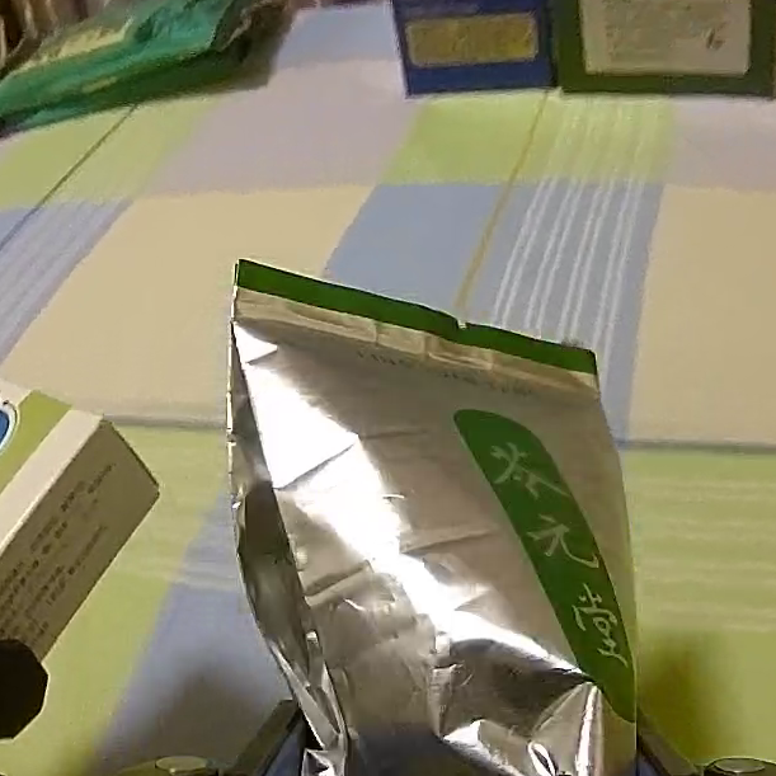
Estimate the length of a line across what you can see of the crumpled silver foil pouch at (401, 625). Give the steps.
Actual size: about 5.0 cm
Edge pixels: (260, 629), (634, 619)
Size in the image = sqrt((634 - 260)^2 + (629 - 619)^2) = 374 px
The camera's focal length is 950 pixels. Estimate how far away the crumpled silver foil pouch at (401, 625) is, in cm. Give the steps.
Distance = focal length * actual size / size in the image = 950 * 5.0 / 374 = 12.7 cm
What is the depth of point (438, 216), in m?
0.45
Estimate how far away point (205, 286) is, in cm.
43.5
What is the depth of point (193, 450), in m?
0.36
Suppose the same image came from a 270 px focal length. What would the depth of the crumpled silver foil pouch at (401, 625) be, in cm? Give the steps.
Distance = focal length * actual size / size in the image = 270 * 5.0 / 374 = 3.6 cm
